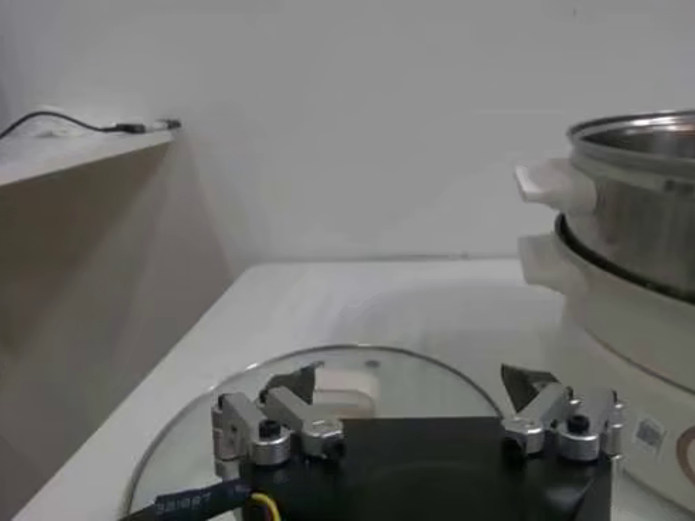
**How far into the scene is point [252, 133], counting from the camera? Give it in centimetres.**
68 cm

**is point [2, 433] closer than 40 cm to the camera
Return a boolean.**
false

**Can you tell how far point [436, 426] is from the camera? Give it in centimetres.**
18 cm

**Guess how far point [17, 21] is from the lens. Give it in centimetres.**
68 cm

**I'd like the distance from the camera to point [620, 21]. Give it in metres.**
0.54 m

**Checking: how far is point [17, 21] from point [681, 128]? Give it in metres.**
0.84 m

